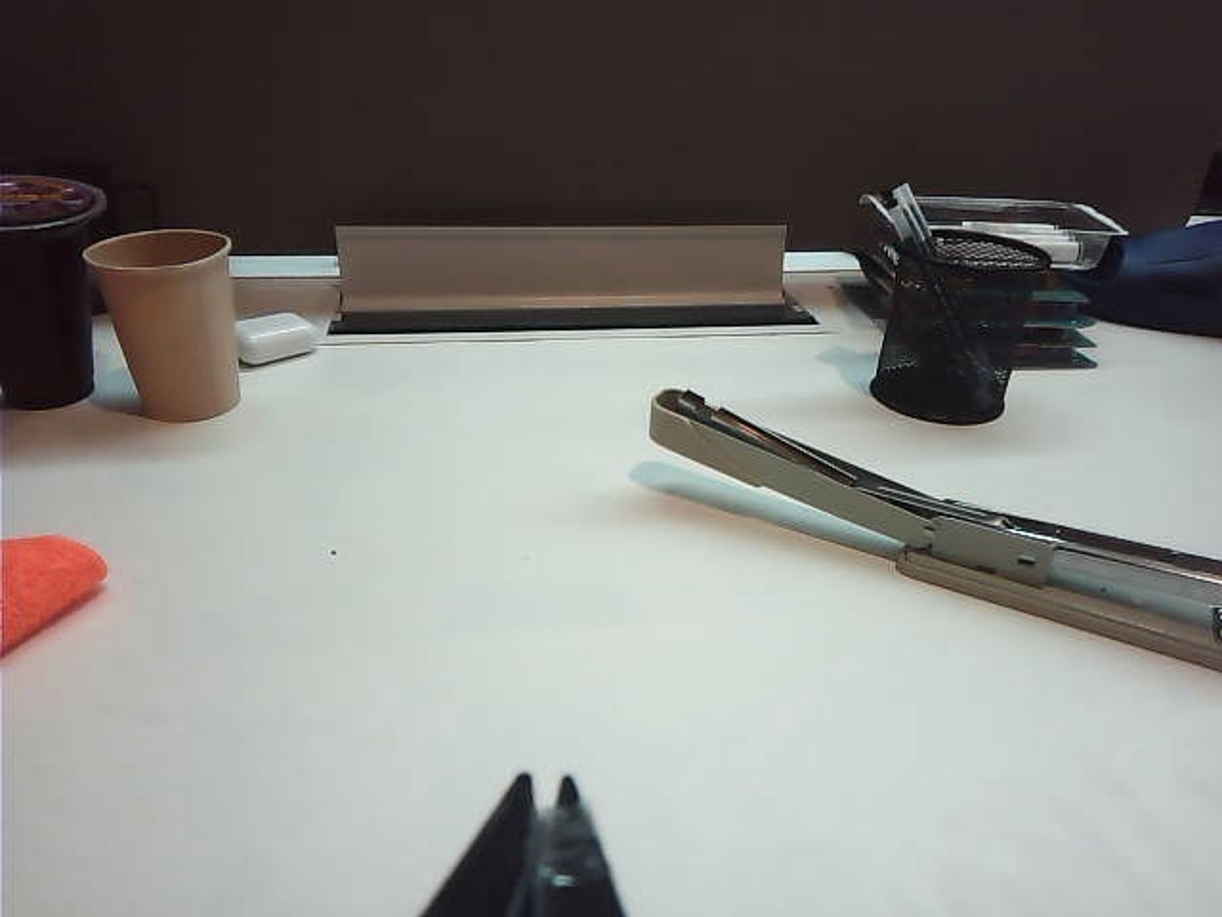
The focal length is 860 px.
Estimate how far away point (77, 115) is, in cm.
65.0
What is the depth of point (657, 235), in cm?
71.2
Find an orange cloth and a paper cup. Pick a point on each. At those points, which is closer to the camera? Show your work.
Orange cloth: pixel (42, 583), depth ≈ 33.9 cm
Paper cup: pixel (168, 321), depth ≈ 47.7 cm
Depths: 33.9 < 47.7
Closer: orange cloth
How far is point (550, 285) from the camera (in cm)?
71.8
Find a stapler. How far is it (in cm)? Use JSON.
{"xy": [955, 537], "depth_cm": 38.4}
